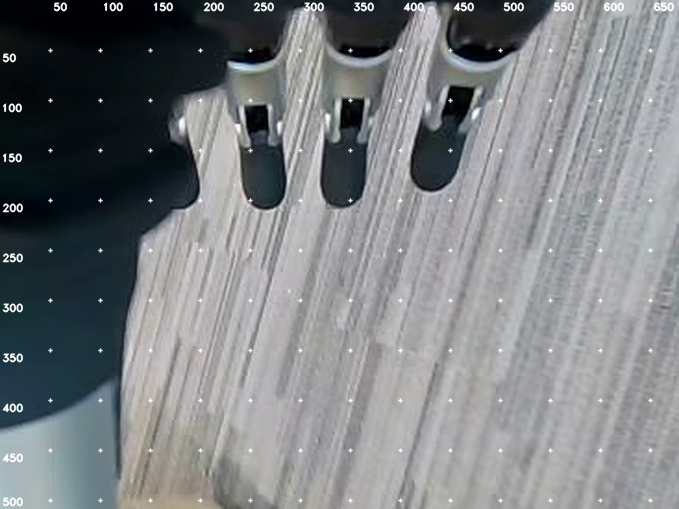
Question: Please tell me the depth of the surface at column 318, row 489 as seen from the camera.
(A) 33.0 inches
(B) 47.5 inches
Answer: A

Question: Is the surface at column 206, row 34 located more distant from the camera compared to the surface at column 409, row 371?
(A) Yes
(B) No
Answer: B

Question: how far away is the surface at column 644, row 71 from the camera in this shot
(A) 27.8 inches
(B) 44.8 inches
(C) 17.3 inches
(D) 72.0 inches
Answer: A

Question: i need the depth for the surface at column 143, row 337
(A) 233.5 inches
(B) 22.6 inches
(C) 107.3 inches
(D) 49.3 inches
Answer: D

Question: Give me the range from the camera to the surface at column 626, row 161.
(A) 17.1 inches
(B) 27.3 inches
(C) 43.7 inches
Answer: B

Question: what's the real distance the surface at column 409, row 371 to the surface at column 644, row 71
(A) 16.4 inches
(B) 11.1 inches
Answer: A

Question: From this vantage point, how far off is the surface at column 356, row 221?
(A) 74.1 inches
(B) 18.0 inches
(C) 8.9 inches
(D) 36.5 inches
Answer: D

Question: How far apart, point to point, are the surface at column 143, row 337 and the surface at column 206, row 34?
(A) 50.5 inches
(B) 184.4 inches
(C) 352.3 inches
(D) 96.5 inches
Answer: A

